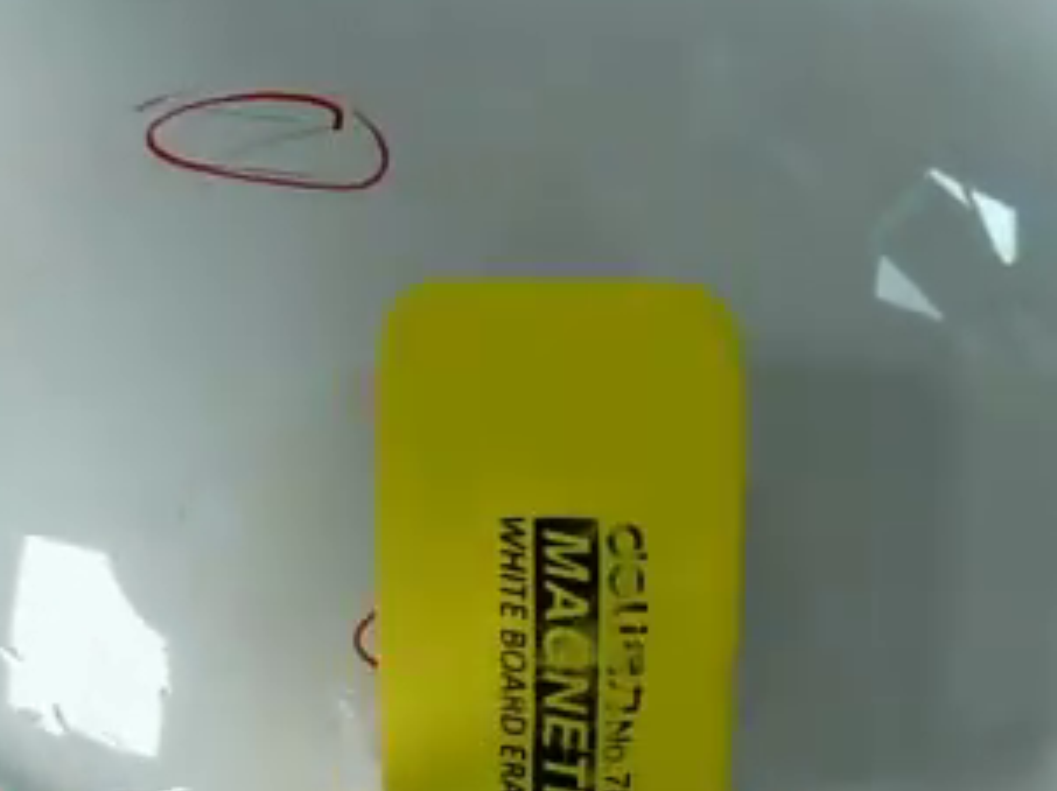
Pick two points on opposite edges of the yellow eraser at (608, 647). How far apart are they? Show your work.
Actual size ≈ 4.2 cm
Endpoints: (386, 647), (733, 647)
Size in the image = 733 − 386 = 347 px
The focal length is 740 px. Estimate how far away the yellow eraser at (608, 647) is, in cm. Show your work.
Depth = focal length × actual size ÷ size in the image = 740 × 4.2 ÷ 347 = 9.0 cm
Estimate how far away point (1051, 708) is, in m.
0.141
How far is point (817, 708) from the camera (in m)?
0.135
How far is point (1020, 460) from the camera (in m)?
0.142
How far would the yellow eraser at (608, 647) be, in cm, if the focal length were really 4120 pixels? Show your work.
Depth = focal length × actual size ÷ size in the image = 4120 × 4.2 ÷ 347 = 49.9 cm
